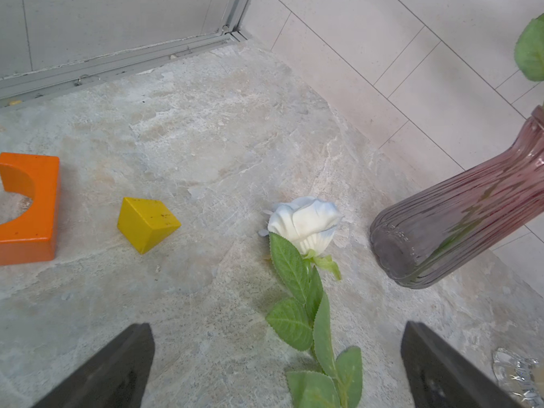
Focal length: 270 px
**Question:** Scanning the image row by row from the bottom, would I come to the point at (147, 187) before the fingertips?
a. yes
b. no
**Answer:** b

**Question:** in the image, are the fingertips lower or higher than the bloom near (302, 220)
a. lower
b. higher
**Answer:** a

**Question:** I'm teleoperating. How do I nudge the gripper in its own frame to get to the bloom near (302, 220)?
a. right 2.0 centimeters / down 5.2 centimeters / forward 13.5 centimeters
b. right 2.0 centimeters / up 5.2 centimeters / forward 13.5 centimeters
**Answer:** a

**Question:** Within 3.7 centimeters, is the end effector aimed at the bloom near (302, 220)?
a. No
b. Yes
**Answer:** a

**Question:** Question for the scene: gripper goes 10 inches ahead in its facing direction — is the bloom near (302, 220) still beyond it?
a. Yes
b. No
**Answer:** b

